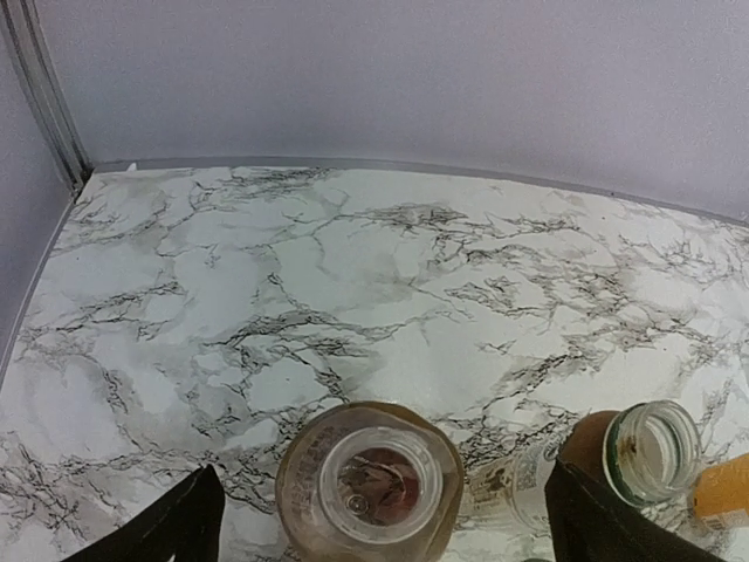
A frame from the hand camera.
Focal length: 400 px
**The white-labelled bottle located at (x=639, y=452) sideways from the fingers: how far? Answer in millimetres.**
88 mm right

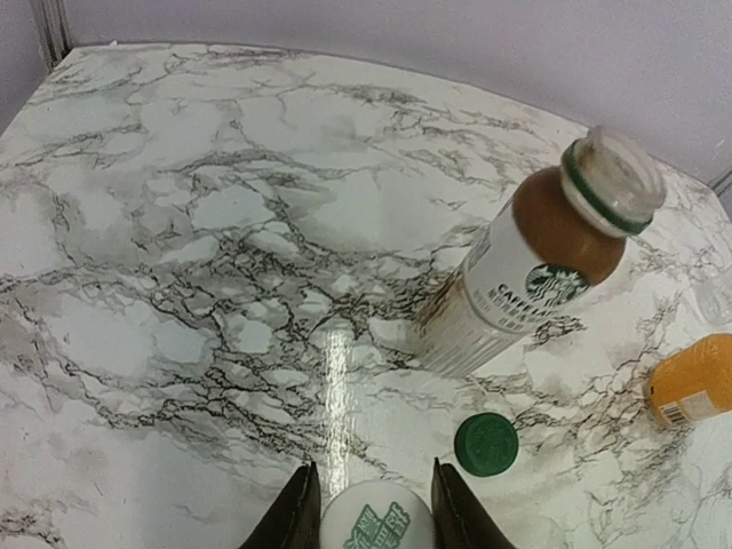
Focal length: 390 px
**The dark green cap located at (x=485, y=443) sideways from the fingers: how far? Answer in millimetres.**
66 mm right

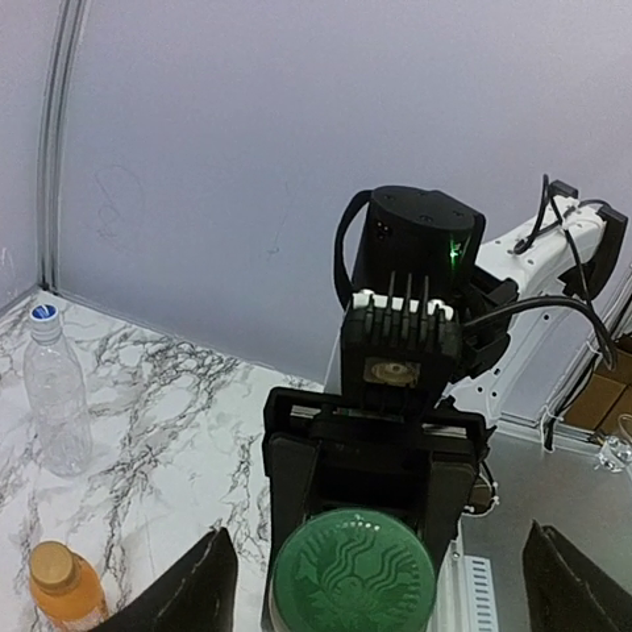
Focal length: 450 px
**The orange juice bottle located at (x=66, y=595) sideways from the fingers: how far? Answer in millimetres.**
240 mm left

